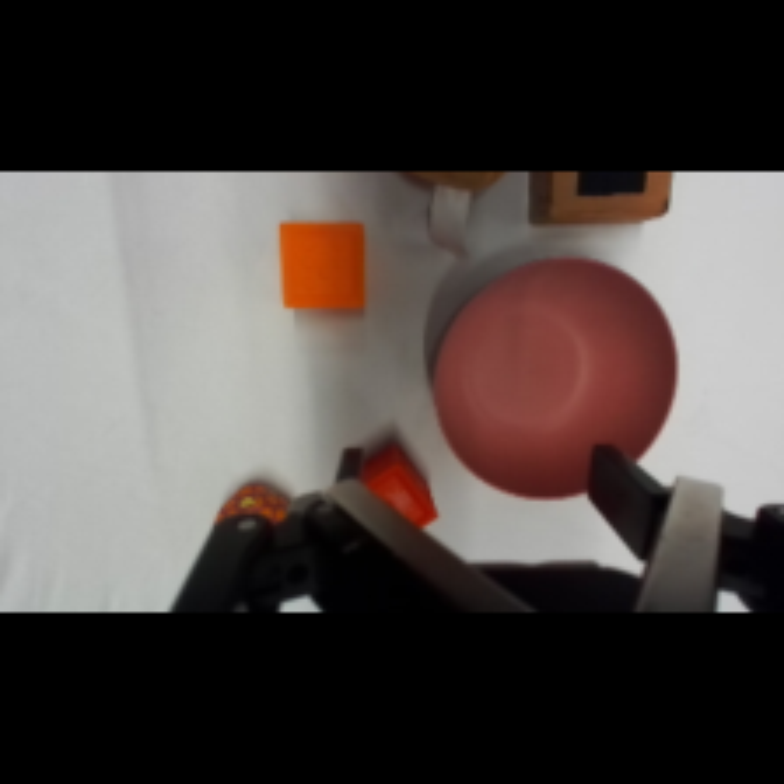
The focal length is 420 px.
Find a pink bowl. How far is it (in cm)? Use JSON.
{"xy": [554, 376], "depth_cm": 35.6}
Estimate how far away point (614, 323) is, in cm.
32.0
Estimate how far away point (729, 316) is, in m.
0.358
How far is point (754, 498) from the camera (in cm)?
39.5
